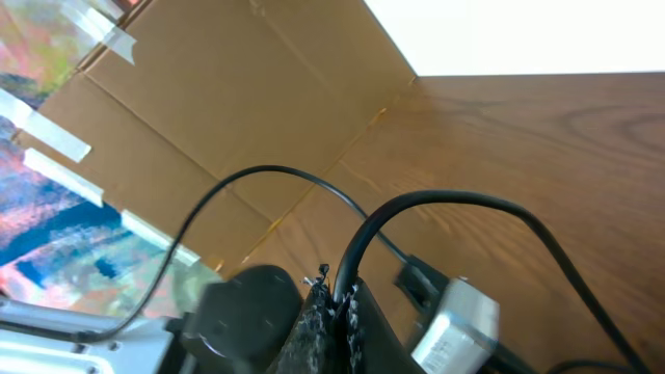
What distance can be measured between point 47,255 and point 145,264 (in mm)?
216

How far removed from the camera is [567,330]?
339 millimetres

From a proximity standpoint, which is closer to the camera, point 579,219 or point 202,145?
point 579,219

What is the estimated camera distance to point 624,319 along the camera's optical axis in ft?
1.034

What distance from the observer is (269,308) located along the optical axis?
0.187 meters

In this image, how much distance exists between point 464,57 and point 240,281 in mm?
743

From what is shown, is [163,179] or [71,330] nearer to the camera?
[71,330]

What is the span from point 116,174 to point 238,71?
0.385 meters

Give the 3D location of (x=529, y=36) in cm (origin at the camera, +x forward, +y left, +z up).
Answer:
(57.4, -34.4, 25.6)

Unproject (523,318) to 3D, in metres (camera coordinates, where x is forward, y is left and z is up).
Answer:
(0.375, -0.217, -0.149)

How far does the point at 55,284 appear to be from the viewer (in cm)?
83.6

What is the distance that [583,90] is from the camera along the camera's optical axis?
1.720 ft

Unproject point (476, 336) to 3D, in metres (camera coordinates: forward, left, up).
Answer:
(0.163, -0.072, -0.073)

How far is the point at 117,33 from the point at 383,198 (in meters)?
0.676

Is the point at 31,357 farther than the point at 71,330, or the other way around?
the point at 71,330

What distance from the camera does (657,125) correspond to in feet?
1.350

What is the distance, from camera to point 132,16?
2.383 feet

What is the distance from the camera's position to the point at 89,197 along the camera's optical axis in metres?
0.804

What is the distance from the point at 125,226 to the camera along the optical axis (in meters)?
0.851

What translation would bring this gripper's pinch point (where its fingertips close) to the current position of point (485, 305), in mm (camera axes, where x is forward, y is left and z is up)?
(90, -86, -32)

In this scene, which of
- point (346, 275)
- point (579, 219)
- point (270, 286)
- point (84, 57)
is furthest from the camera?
point (84, 57)

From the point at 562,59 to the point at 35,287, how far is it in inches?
48.65

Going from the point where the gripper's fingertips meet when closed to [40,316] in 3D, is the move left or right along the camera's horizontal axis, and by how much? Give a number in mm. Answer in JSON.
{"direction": "left", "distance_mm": 218}

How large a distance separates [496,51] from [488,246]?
1.367ft

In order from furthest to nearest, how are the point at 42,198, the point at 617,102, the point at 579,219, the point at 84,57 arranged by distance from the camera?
1. the point at 42,198
2. the point at 84,57
3. the point at 617,102
4. the point at 579,219

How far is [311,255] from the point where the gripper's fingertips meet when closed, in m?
0.673

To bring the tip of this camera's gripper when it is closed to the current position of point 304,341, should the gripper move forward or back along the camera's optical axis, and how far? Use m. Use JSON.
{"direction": "back", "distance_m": 0.029}
